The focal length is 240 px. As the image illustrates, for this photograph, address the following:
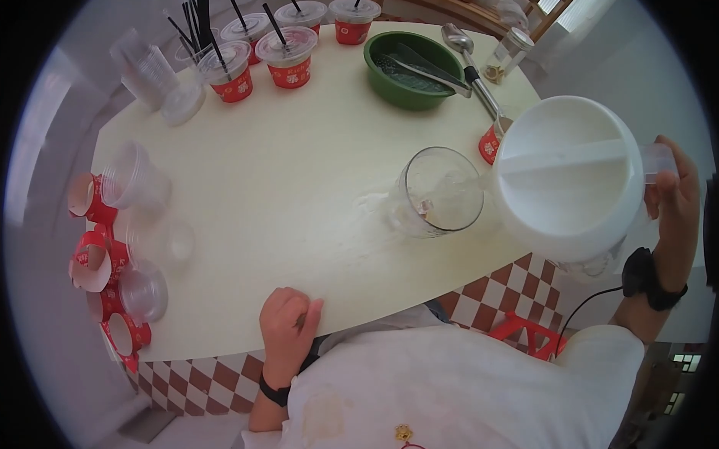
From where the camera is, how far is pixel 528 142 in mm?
138

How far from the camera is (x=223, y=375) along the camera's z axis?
803 millimetres

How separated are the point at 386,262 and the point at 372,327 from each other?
0.124 m

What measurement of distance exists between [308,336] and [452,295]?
39.38 inches

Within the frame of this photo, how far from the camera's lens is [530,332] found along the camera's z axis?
0.914 metres

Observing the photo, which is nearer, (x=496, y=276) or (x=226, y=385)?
(x=226, y=385)

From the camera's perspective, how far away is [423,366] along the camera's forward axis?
0.663 feet

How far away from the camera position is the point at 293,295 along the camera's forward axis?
25.4 centimetres

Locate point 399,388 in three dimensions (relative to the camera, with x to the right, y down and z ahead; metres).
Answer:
(0.038, 0.157, 0.184)

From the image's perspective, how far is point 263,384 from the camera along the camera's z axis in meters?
0.250

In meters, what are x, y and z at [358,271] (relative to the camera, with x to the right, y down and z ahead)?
(-0.001, 0.064, 0.316)

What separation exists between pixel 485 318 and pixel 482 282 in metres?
0.204

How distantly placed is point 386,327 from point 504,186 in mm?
289

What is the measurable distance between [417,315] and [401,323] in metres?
0.042

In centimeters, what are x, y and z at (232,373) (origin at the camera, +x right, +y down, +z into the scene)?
(-57.1, 65.5, 77.4)

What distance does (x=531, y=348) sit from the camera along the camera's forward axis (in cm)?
91.5

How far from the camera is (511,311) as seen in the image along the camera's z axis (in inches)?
43.14

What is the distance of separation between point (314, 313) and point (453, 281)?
20.5 cm

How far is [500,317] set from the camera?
42.64 inches
